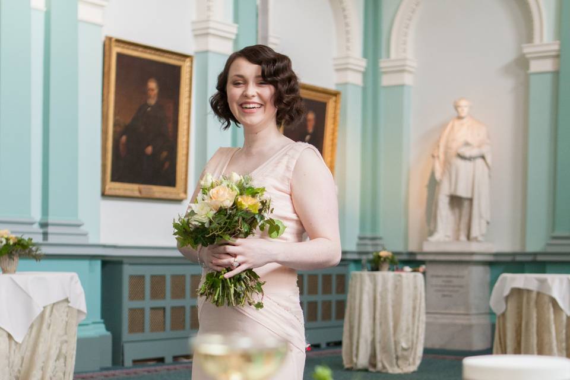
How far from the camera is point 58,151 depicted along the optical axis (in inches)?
344

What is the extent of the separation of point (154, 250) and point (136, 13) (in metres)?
2.61

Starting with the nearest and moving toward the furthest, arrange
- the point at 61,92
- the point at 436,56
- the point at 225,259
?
the point at 225,259 → the point at 61,92 → the point at 436,56

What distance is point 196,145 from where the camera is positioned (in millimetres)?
10406

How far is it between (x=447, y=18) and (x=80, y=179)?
6.06 meters

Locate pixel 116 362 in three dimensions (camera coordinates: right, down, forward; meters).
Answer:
(-1.70, 1.74, 8.95)

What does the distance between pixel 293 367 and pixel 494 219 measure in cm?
985

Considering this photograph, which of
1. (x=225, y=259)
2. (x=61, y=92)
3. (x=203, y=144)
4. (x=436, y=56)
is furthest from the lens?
(x=436, y=56)

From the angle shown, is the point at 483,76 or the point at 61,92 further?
the point at 483,76

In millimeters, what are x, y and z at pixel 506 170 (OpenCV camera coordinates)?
(2935, -256, 11781)

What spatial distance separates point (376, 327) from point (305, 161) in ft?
22.5

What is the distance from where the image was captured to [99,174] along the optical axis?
9.27 meters

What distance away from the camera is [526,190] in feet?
37.8

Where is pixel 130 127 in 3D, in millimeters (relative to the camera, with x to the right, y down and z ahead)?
(-1664, -668, 9555)

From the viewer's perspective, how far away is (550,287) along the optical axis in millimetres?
7742

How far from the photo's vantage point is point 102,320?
29.7 ft

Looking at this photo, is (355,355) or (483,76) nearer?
(355,355)

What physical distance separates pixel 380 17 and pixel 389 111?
138 centimetres

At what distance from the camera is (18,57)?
8.32 m

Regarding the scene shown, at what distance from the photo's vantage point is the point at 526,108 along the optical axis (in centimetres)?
1162

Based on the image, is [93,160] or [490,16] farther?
[490,16]

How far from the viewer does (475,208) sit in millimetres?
11438

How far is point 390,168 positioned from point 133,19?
4649 mm
